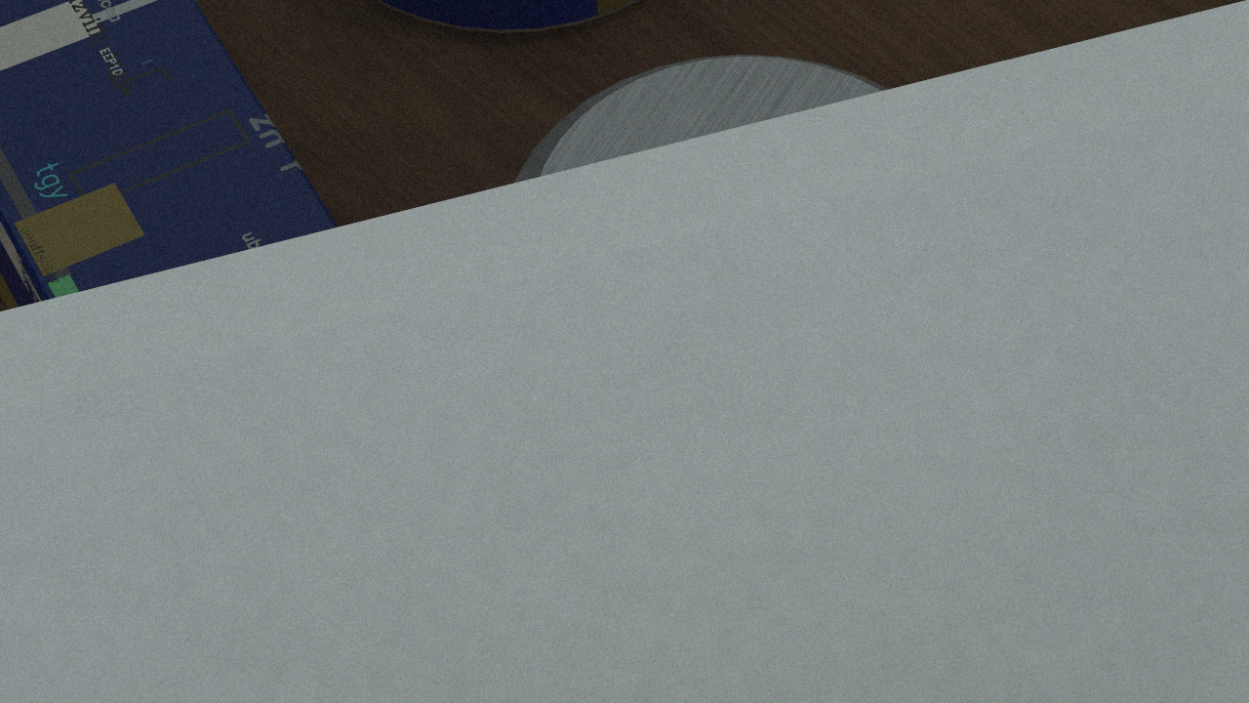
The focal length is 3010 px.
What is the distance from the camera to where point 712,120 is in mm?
402

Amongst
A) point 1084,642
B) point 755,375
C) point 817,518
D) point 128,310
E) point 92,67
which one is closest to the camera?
point 128,310

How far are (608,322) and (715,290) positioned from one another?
0.034 feet

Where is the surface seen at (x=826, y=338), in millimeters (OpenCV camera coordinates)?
(19, -1, 284)

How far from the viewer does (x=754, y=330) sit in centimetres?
27.9

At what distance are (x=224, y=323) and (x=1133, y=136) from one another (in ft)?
0.275

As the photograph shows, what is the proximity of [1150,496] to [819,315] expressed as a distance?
64 millimetres

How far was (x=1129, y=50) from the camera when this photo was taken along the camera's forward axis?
0.278 m

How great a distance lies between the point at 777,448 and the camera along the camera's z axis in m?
0.296

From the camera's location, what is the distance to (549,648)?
1.023ft

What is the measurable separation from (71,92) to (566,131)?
142mm

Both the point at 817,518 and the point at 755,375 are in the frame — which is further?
the point at 817,518

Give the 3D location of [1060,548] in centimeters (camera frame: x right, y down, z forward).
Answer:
(4.8, 2.2, 33.0)

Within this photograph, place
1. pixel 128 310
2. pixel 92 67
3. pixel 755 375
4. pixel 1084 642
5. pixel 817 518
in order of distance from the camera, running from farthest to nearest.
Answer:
pixel 92 67
pixel 1084 642
pixel 817 518
pixel 755 375
pixel 128 310

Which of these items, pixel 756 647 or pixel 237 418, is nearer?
pixel 237 418

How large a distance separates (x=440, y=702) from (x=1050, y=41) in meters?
0.297

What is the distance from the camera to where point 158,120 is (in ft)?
1.672

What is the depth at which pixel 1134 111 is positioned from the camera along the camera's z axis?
0.896 feet

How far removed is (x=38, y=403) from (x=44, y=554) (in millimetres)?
22

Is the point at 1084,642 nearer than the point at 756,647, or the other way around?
the point at 756,647

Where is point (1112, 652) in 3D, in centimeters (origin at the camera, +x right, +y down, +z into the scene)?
(5.7, 3.5, 35.4)

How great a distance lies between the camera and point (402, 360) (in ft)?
0.871

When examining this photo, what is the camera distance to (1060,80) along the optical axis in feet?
0.904
